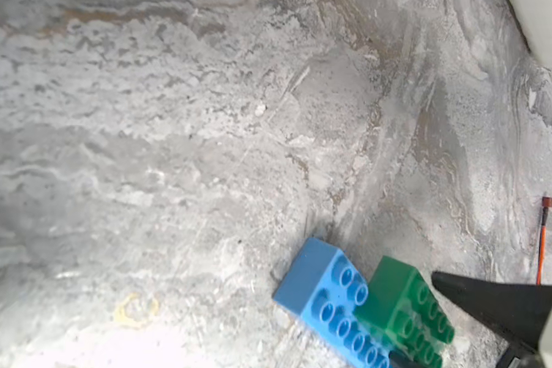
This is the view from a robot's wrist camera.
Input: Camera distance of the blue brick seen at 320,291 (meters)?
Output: 0.18 m
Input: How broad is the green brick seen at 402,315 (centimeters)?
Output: 3 cm
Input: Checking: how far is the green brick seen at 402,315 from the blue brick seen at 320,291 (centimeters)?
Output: 5 cm
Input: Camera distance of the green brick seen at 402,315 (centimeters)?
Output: 20 cm
